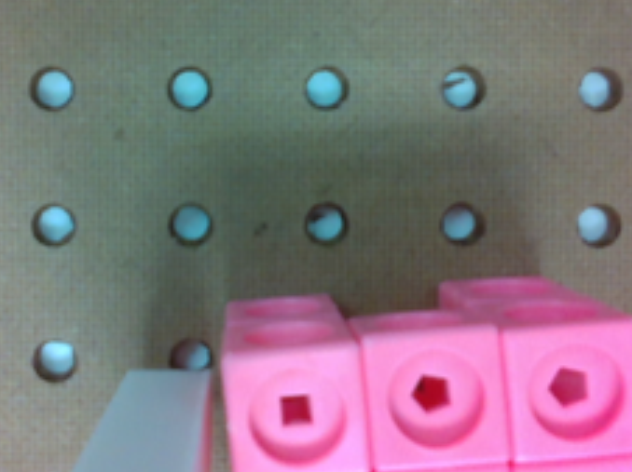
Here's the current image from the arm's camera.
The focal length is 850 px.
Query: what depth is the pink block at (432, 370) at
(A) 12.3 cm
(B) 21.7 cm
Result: A
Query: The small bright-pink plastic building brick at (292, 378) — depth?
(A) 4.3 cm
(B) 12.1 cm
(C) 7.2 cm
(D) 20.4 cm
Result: B
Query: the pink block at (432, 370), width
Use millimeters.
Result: 19 mm
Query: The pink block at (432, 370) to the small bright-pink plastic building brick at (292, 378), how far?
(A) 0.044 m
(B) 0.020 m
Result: B
